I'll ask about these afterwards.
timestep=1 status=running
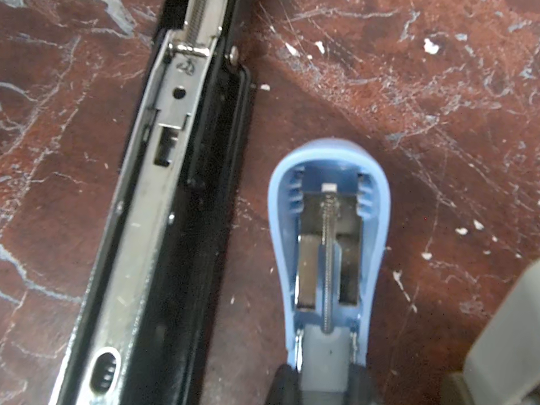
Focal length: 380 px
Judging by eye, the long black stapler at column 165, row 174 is 11.0cm from the camera.
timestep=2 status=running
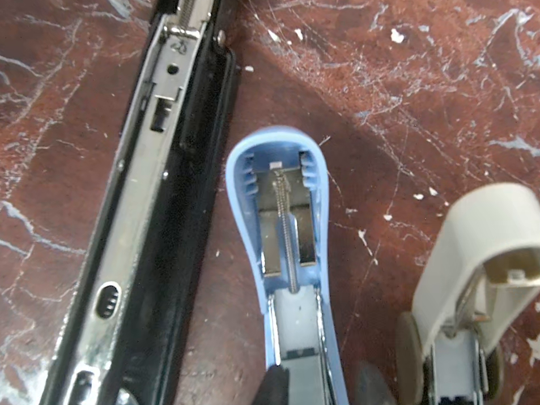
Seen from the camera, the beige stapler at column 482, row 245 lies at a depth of 7.8cm.
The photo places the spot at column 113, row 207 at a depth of 12.4cm.
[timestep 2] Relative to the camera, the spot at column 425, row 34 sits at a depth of 15.4cm.
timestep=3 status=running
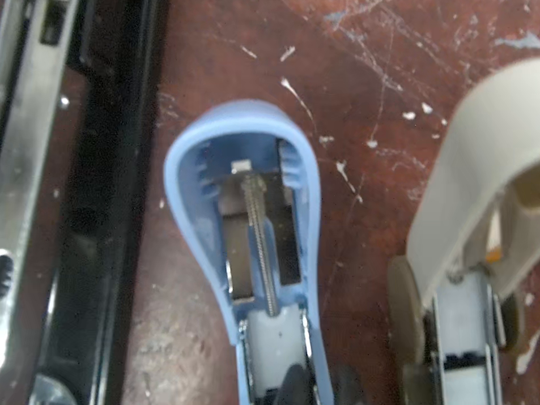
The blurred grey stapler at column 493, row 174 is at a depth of 5.1cm.
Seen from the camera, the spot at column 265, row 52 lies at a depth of 11.9cm.
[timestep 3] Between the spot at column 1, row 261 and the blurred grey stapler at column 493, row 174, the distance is 10.0cm.
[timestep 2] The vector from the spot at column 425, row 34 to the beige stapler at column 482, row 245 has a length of 11.0cm.
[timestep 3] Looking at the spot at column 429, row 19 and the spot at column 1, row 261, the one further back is the spot at column 429, row 19.
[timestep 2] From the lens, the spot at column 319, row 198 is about 11.5cm away.
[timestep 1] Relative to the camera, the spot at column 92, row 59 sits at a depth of 15.1cm.
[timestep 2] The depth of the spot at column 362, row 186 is 14.8cm.
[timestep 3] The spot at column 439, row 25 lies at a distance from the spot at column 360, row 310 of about 8.9cm.
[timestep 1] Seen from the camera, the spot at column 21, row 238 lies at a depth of 14.4cm.
